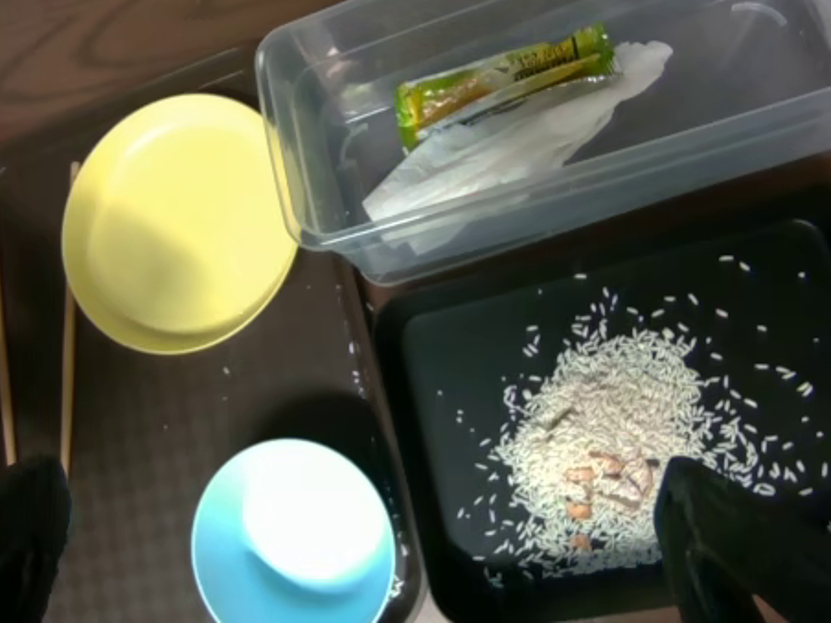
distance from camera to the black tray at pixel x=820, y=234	33.2 cm
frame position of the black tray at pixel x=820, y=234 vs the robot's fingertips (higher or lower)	Higher
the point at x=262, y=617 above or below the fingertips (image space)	Below
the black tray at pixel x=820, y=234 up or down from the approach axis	Down
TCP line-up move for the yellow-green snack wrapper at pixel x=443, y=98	Right 5.3 cm and up 2.5 cm
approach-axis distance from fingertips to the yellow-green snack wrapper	31.9 cm
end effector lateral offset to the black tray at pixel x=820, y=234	Right 26.0 cm
